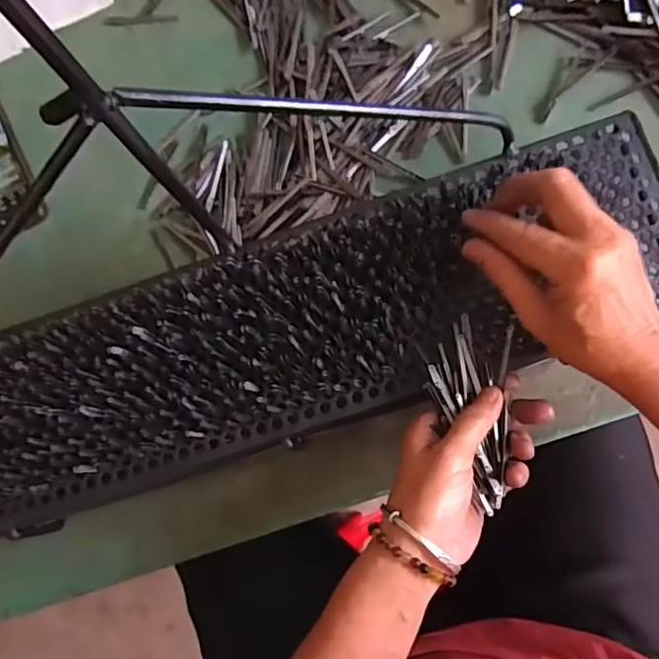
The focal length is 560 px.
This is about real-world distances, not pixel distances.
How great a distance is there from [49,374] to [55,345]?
0.02 metres

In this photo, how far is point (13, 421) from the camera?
0.40 metres

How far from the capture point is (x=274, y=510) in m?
0.44

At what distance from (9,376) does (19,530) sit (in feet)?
0.37

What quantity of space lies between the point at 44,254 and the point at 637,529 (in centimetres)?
55.5

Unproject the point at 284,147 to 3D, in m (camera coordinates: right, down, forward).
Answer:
(-0.035, -0.149, 0.505)

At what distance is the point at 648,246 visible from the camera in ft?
1.21

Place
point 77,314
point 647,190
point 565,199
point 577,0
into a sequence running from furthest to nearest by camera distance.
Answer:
1. point 577,0
2. point 77,314
3. point 647,190
4. point 565,199

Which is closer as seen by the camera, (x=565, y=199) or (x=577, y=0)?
(x=565, y=199)

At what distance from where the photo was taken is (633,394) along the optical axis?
302 mm

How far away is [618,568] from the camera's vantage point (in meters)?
0.40

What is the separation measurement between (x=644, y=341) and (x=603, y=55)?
0.29 meters

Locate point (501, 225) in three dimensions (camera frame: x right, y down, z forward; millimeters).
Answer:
(98, -57, 320)

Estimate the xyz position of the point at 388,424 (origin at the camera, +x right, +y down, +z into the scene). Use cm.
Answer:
(4.9, 7.9, 44.2)

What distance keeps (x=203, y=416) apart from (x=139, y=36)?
1.233ft

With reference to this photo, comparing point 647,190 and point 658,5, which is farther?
point 658,5

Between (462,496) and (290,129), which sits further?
(290,129)

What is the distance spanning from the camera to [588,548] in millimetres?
408

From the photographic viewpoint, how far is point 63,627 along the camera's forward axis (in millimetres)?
1123

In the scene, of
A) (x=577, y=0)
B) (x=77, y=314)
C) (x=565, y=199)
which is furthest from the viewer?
(x=577, y=0)

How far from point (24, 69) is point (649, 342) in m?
0.57

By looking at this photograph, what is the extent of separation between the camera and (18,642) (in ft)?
3.62

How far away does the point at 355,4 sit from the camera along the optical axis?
0.52 m
